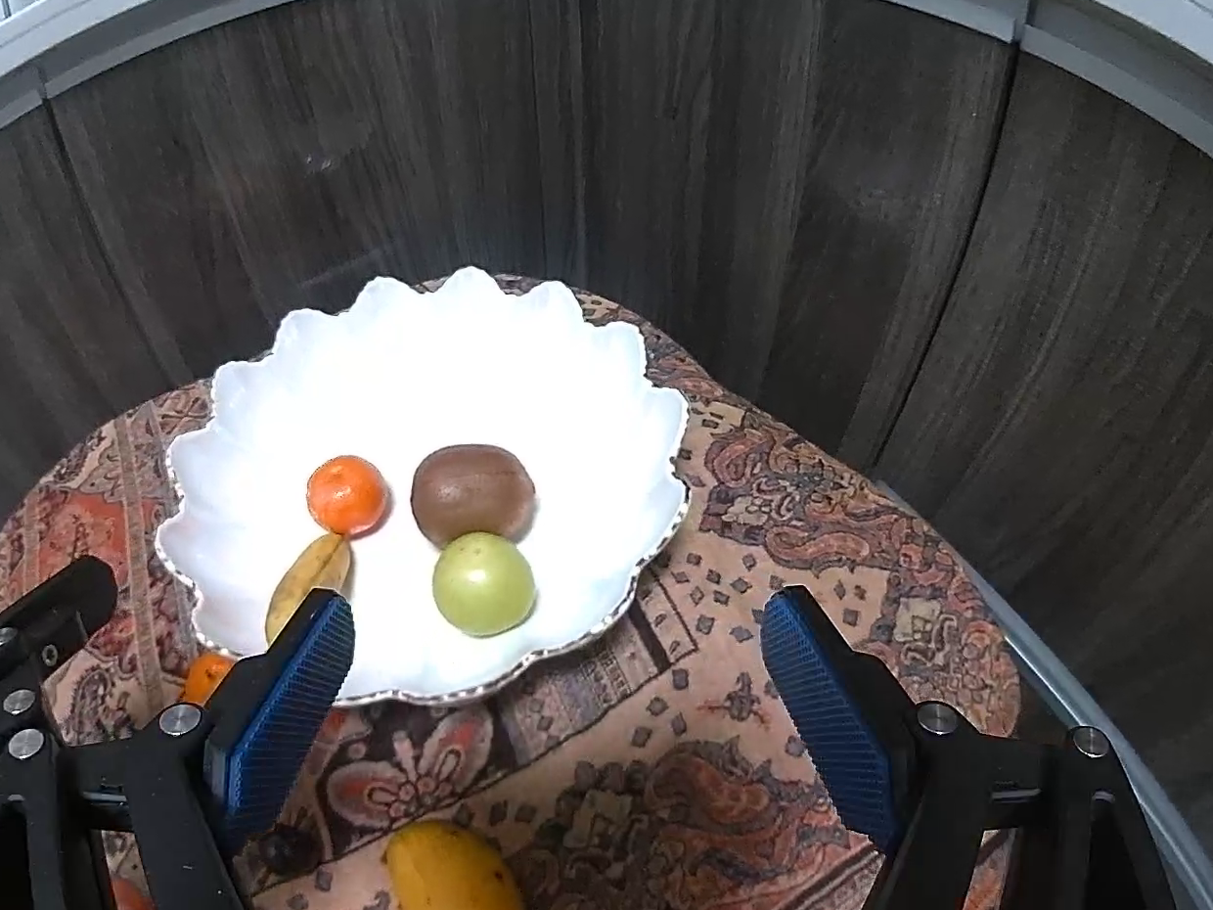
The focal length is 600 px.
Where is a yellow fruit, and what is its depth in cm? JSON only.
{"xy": [458, 895], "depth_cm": 17.8}
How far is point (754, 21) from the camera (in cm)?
30.1
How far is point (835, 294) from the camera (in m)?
0.362
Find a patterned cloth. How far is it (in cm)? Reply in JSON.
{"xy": [653, 803], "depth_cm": 22.7}
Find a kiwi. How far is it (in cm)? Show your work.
Pixel: (463, 485)
Endpoints: (411, 500), (533, 487)
Size in pixels = sqrt((533 - 411)^2 + (500 - 487)^2) = 123 px
Actual size: about 6.2 cm
Distance from the camera = focal length * actual size / size in pixels = 600 * 6.2 / 123 = 30.2 cm
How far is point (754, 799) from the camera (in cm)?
22.5
